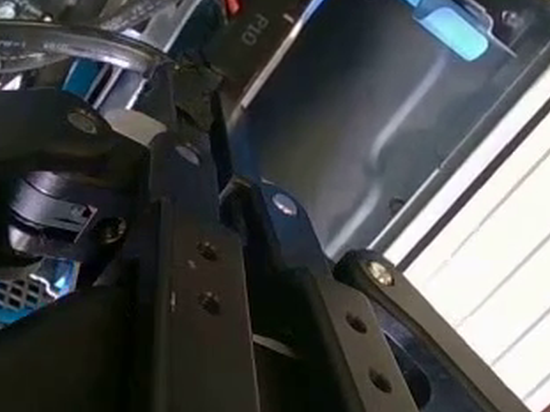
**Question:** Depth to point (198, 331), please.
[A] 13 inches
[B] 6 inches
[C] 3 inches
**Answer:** [C]

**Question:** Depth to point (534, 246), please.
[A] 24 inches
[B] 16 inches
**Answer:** [B]

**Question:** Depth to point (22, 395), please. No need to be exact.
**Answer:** 3 inches

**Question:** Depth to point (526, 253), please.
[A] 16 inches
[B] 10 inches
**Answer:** [A]

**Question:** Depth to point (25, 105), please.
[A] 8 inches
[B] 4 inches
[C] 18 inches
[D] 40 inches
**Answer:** [B]

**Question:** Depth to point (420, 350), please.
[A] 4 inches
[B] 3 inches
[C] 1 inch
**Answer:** [A]

